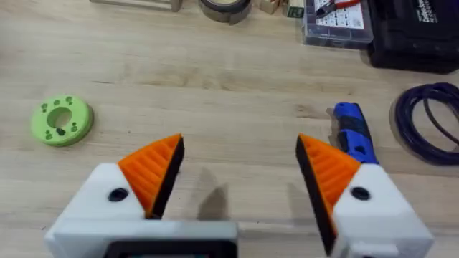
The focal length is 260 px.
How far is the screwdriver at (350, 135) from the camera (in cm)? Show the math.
Real span ≈ 4.8 cm
Edge pixels: (338, 139), (368, 130)
Apparent span = sqrt((368 - 338)^2 + (139 - 130)^2) = 31 px
Depth = focal length * real span / apparent span = 260 * 4.8 / 31 = 40.3 cm
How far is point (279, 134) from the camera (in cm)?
45.3
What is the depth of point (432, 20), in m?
0.493
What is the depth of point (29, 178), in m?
0.405
